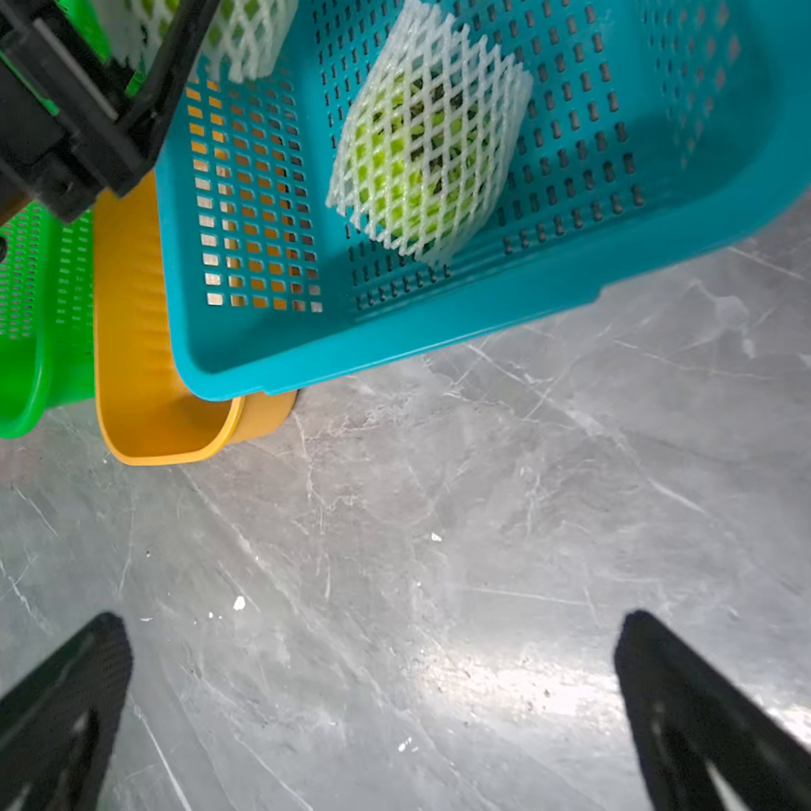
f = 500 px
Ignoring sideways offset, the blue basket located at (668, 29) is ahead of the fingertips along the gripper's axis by 16 centimetres.
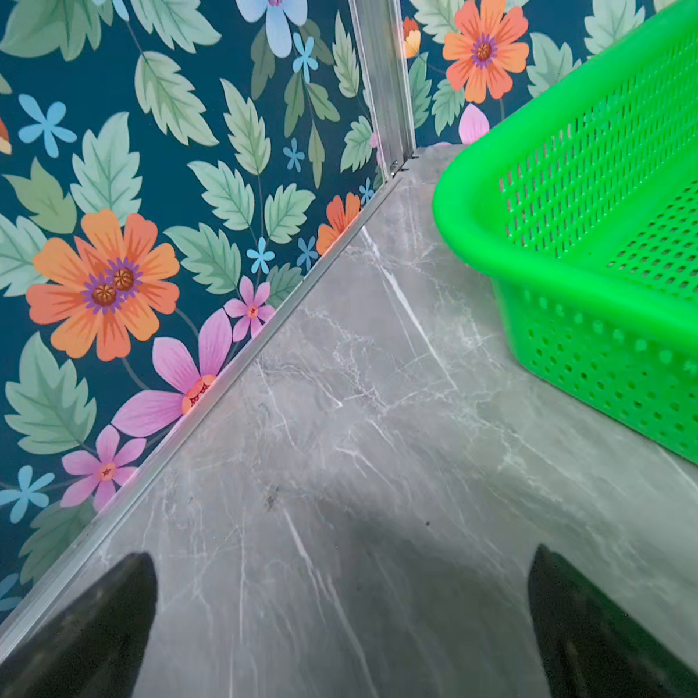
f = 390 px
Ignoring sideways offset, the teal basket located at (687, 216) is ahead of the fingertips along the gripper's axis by 22 centimetres.
